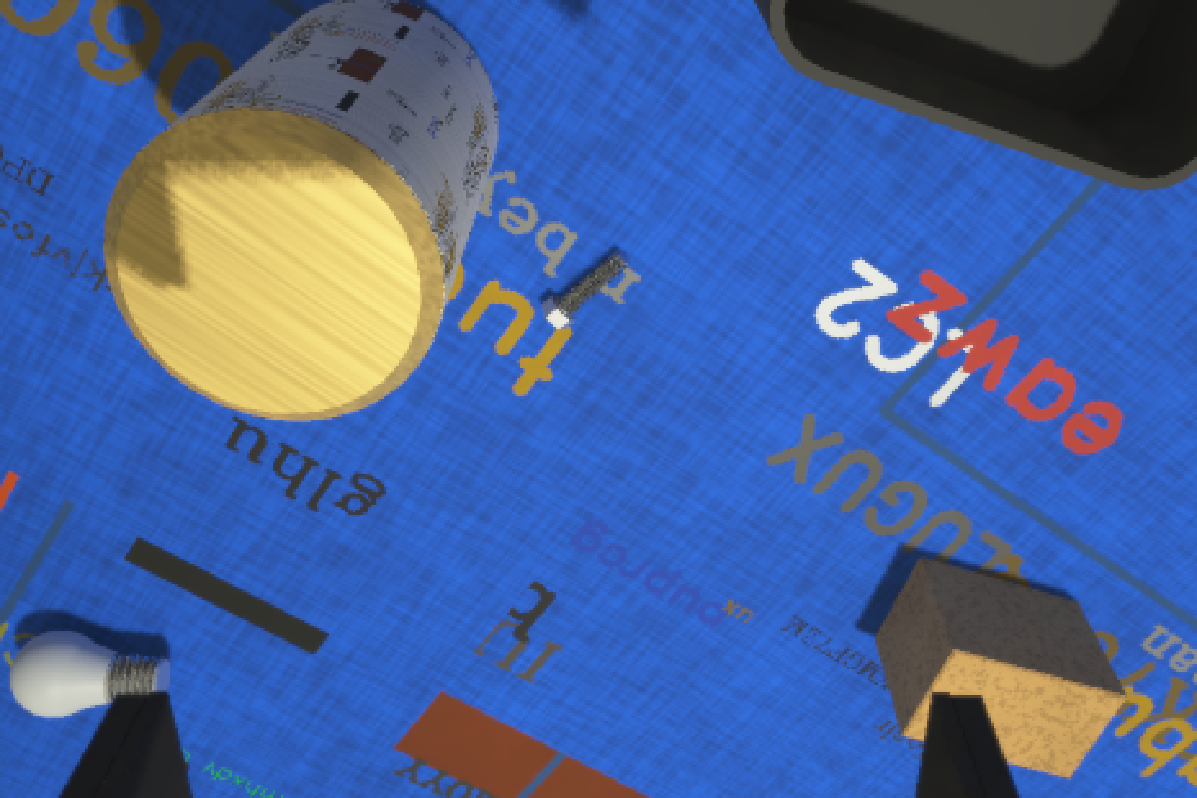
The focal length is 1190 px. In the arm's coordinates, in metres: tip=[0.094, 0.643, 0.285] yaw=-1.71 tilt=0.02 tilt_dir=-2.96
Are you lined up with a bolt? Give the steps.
Bolt: pixel (583, 292)
Going straight down, the gripper lands at: (598, 166)
Error right in the picture ≈ -0.004 m
Error up in the picture ≈ -0.036 m
Picture right, in the arm's axes = (cos(yaw), sin(yaw)) = (cos(-1.71), sin(-1.71)) = (-0.139, -0.990)
Picture up, in the arm's axes = (-sin(yaw), cos(yaw)) = (0.990, -0.139)
Move = error right * picture right + error up * picture up = -0.004 * (-0.139, -0.990) + (-0.036) * (0.990, -0.139) = (-0.035, 0.009) m
New position = tip + move = (0.094, 0.643) + (-0.035, 0.009) = (0.059, 0.652) m
Distance to move = sqrt((-0.035)^2 + 0.009^2) = 0.036 m
Lined up (within 0.02 m)? 0.036 >= 0.02, so no
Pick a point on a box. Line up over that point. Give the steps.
Box: pixel (1000, 660)
Going straight down, the gripper lands at: (598, 166)
Error right in the picture ≈ 0.127 m
Error up in the picture ≈ -0.143 m
Picture right, in the arm's axes = (cos(yaw), sin(yaw)) = (cos(-1.71), sin(-1.71)) = (-0.139, -0.990)
Picture up, in the arm's axes = (-sin(yaw), cos(yaw)) = (0.990, -0.139)
Move = error right * picture right + error up * picture up = 0.127 * (-0.139, -0.990) + (-0.143) * (0.990, -0.139) = (-0.159, -0.106) m
New position = tip + move = (0.094, 0.643) + (-0.159, -0.106) = (-0.065, 0.537) m
Distance to move = sqrt((-0.159)^2 + (-0.106)^2) = 0.191 m
Lined up to begin with (within 0.02 m)? 0.191 >= 0.02, so no
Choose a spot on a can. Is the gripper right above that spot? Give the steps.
Can: pixel (307, 212)
Going straight down, the gripper lands at: (598, 166)
Error right in the picture ≈ -0.052 m
Error up in the picture ≈ 0.029 m (as if seen from straight overhead; perspective puts the point's pixel below the landing spot)
Picture right, in the arm's axes = (cos(yaw), sin(yaw)) = (cos(-1.71), sin(-1.71)) = (-0.139, -0.990)
Picture up, in the arm's axes = (-sin(yaw), cos(yaw)) = (0.990, -0.139)
Move = error right * picture right + error up * picture up = -0.052 * (-0.139, -0.990) + 0.029 * (0.990, -0.139) = (0.036, 0.047) m
New position = tip + move = (0.094, 0.643) + (0.036, 0.047) = (0.130, 0.690) m
Distance to move = sqrt(0.036^2 + 0.047^2) = 0.059 m
Lined up (within 0.02 m)? 0.059 >= 0.02, so no
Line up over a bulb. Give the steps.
Bulb: pixel (81, 675)
Going straight down, the gripper lands at: (598, 166)
Error right in the picture ≈ -0.177 m
Error up in the picture ≈ -0.173 m
Picture right, in the arm's axes = (cos(yaw), sin(yaw)) = (cos(-1.71), sin(-1.71)) = (-0.139, -0.990)
Picture up, in the arm's axes = (-sin(yaw), cos(yaw)) = (0.990, -0.139)
Move = error right * picture right + error up * picture up = -0.177 * (-0.139, -0.990) + (-0.173) * (0.990, -0.139) = (-0.147, 0.199) m
New position = tip + move = (0.094, 0.643) + (-0.147, 0.199) = (-0.053, 0.842) m
Distance to move = sqrt((-0.147)^2 + 0.199^2) = 0.247 m
Lined up to begin with (within 0.02 m)? 0.247 >= 0.02, so no
